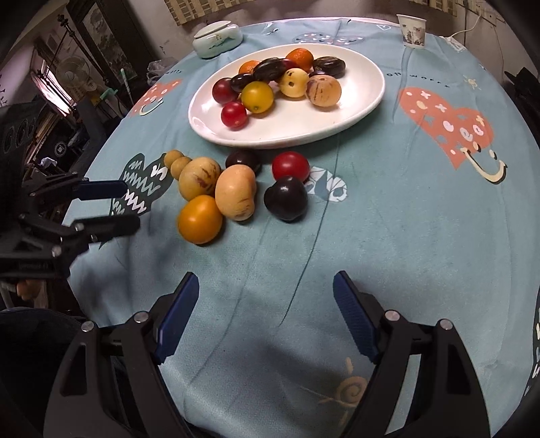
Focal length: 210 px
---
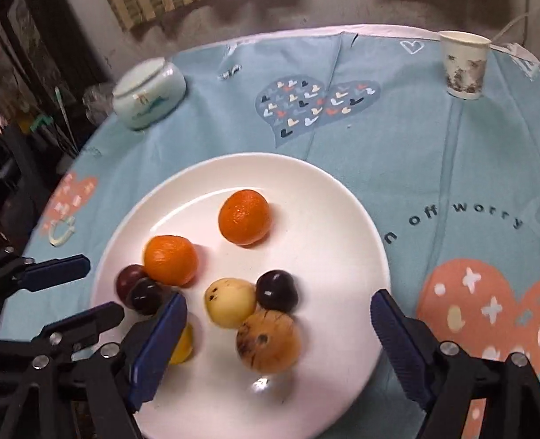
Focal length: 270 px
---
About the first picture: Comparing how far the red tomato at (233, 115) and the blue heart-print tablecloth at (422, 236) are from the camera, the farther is the red tomato.
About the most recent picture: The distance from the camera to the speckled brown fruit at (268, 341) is 0.15 m.
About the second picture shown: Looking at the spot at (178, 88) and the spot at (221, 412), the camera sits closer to the spot at (221, 412).
